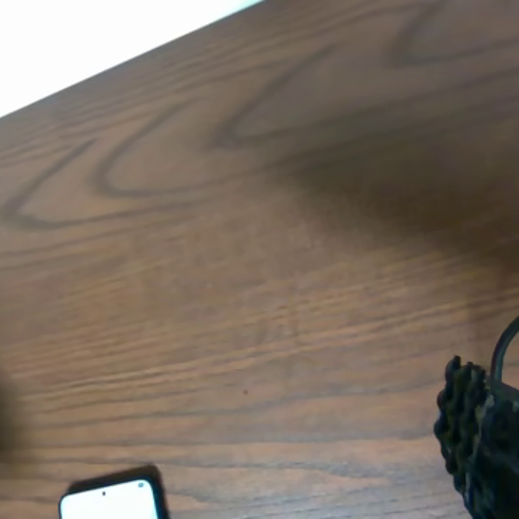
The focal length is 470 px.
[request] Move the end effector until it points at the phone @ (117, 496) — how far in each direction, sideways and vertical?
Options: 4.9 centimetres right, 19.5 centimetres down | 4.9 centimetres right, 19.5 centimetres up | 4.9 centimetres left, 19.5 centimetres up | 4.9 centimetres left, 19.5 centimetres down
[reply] 4.9 centimetres left, 19.5 centimetres down
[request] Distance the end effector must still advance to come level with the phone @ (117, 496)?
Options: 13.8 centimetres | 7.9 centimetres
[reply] 13.8 centimetres
